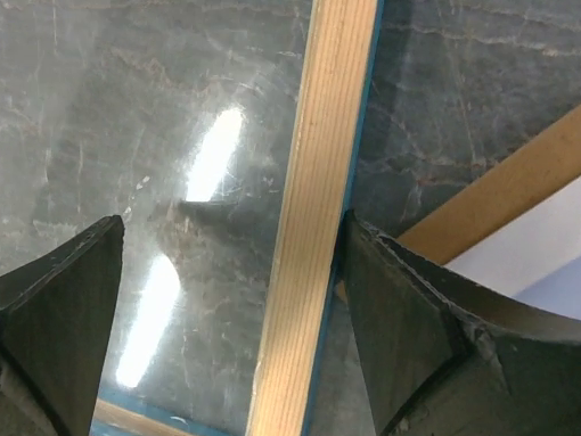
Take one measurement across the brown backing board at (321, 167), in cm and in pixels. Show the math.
Actual span: about 1.7 cm
Endpoints: (289, 162), (349, 172)
Span in the image = sqrt((349 - 289)^2 + (172 - 162)^2) = 61 px
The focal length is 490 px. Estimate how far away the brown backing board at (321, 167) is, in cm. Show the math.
Distance from the camera = focal length * actual span / span in the image = 490 * 1.7 / 61 = 13.7 cm
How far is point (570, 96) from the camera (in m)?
0.129
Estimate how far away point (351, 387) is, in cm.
16.0
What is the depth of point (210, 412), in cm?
17.9
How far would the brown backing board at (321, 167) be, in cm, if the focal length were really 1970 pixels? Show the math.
Distance from the camera = focal length * actual span / span in the image = 1970 * 1.7 / 61 = 54.9 cm
